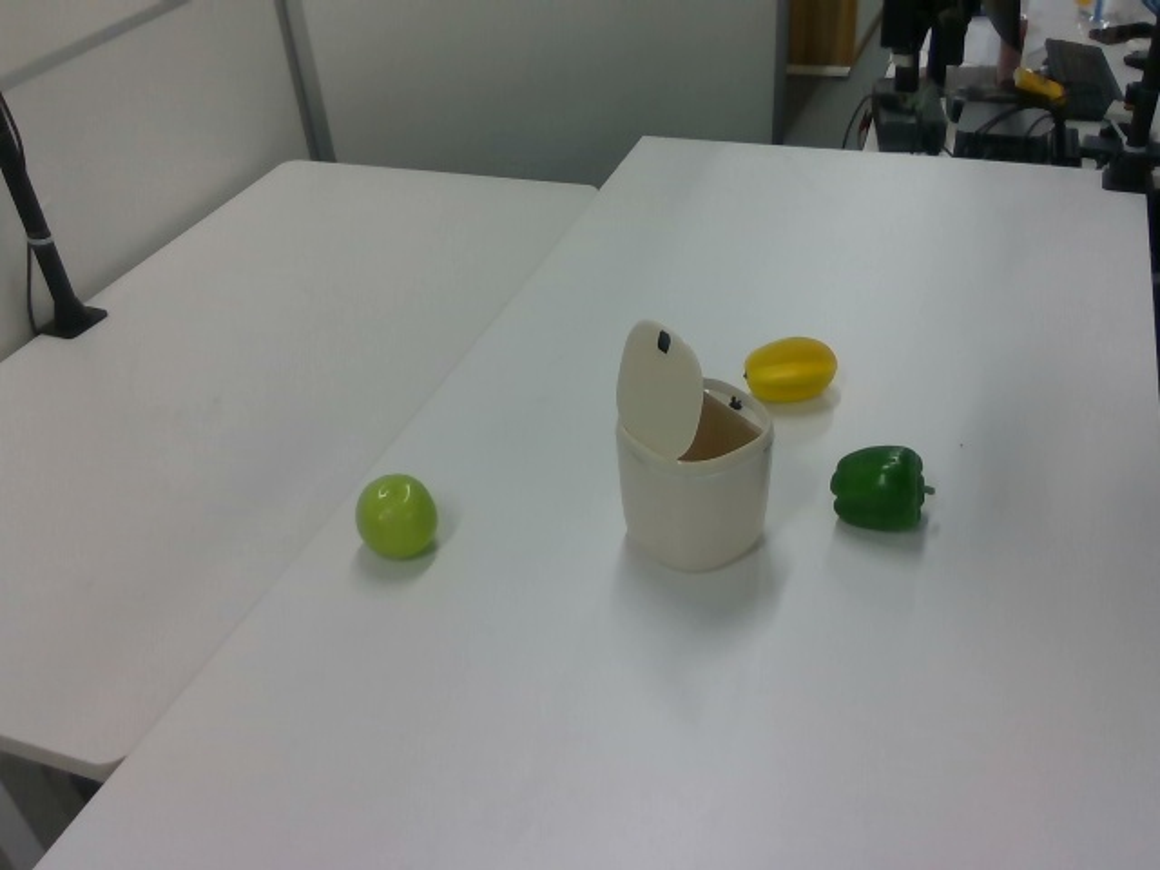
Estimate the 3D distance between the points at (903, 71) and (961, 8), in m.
0.094
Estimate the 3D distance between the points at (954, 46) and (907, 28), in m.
0.125
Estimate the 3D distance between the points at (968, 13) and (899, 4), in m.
0.121
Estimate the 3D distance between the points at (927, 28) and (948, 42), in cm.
9.2
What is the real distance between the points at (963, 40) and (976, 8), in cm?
3.2
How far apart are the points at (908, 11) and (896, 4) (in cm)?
1.4
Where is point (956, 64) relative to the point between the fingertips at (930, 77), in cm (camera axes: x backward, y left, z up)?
-2.2, -3.2, 2.0
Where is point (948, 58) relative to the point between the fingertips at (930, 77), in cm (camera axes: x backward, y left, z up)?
-2.4, -2.6, 2.6
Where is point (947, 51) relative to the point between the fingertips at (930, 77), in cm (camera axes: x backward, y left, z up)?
-2.2, -2.3, 3.2
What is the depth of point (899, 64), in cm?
102.6
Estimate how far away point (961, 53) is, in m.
1.084
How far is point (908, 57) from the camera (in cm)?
101.5
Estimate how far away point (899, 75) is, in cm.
103.0
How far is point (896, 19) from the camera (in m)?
0.991
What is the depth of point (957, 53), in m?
1.086
